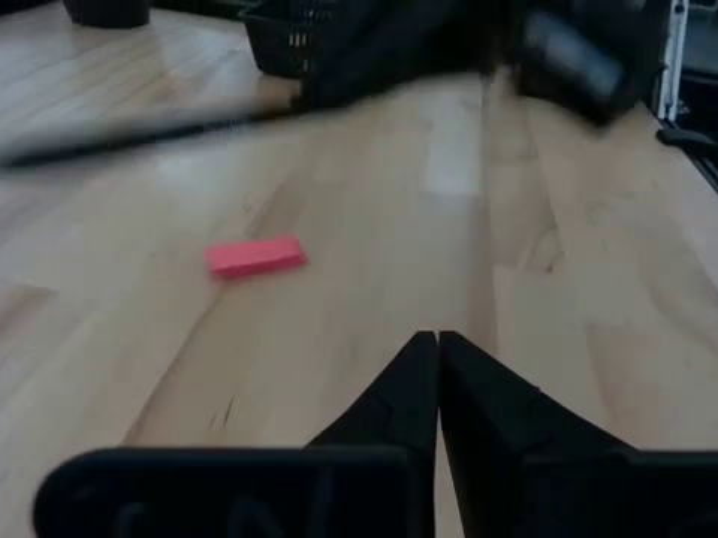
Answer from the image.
1. Of point (521, 353) and point (507, 371), which sits deeper in the scene?
Point (521, 353)
2. Let me know the depth of point (572, 36).
16.7 centimeters
3. Estimate how far from the lens point (687, 464) is.
3.3 centimeters
